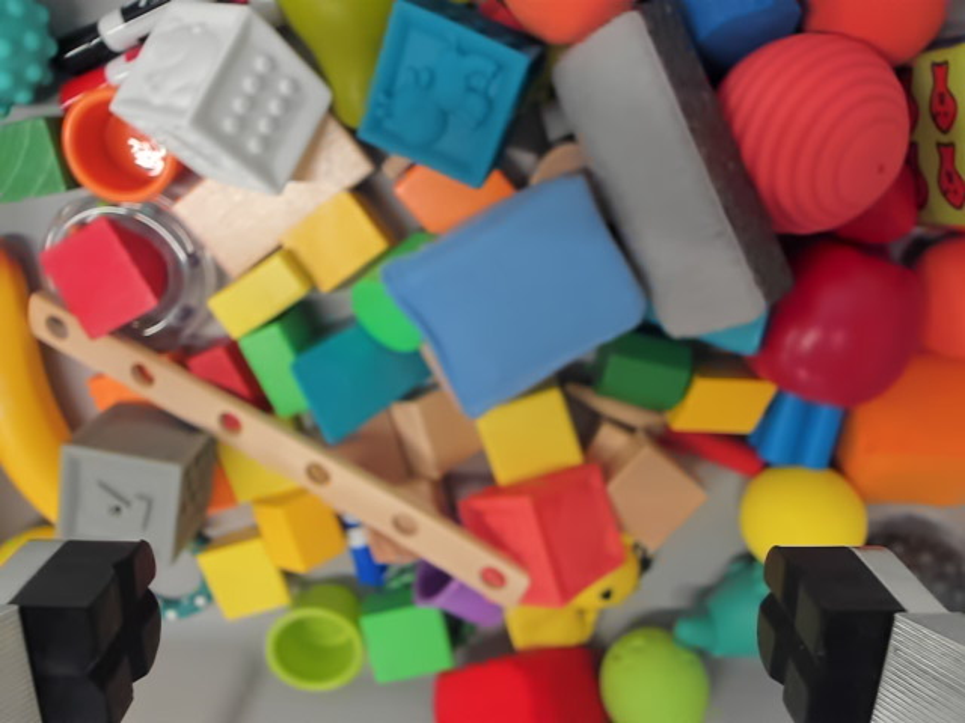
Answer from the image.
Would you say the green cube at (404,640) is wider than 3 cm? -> Yes
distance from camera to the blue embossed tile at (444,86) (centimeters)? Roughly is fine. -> Approx. 30 cm
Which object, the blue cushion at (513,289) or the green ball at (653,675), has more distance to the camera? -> The green ball
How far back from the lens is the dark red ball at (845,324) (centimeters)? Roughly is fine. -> Approx. 34 cm
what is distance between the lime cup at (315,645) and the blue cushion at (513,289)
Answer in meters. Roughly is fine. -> Approx. 0.27 m
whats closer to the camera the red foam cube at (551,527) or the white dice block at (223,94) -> The white dice block
